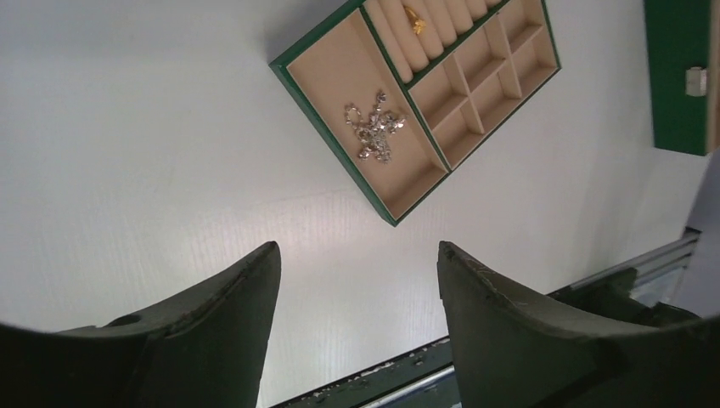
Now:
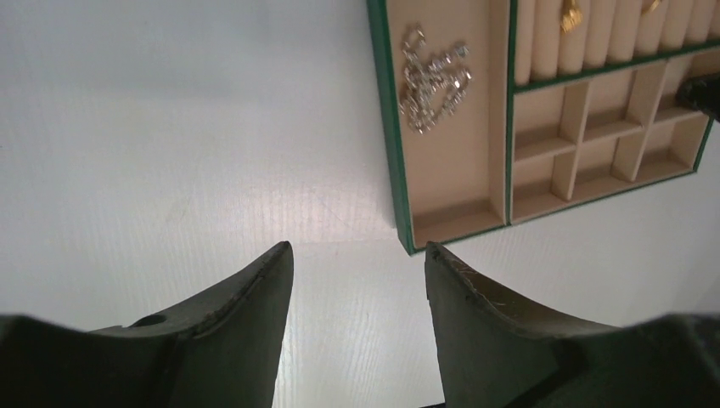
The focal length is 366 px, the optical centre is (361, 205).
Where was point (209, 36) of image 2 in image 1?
[179, 24]
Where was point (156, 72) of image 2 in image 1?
[137, 57]
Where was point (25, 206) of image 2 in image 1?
[22, 189]
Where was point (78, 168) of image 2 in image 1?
[72, 148]
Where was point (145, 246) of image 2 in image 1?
[137, 217]
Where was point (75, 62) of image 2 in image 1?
[66, 52]
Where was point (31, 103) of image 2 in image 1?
[28, 90]
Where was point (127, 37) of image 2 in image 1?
[111, 28]
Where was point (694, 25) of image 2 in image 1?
out of view
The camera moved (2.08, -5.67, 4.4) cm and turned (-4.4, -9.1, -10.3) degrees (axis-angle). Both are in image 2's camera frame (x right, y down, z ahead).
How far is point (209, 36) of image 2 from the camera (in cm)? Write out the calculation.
Match in image 1: (179, 24)
Lens distortion: small
With the camera's turn undone = (179, 24) rotated by (4.4, 9.1, 10.3) degrees = (277, -25)
Parallax in x = 277 − 209 = 68 px
Pixels from centre = 277 − 361 = -84 px
Depth = (focal length × move right − pixels from centre × move ahead) / parallax = (366 × 2.08 − (-84) × 4.4) / 68 = (761.28 − (-369.6)) / 68 = 1130.88 / 68 = 16.6 cm
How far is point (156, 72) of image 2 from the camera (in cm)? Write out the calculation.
Match in image 1: (137, 57)
Lens distortion: small
With the camera's turn undone = (137, 57) rotated by (4.4, 9.1, 10.3) degrees = (234, 4)
Parallax in x = 234 − 156 = 78 px
Pixels from centre = 234 − 361 = -127 px
Depth = (focal length × move right − pixels from centre × move ahead) / parallax = (366 × 2.08 − (-127) × 4.4) / 78 = (761.28 − (-558.8)) / 78 = 1320.08 / 78 = 16.9 cm
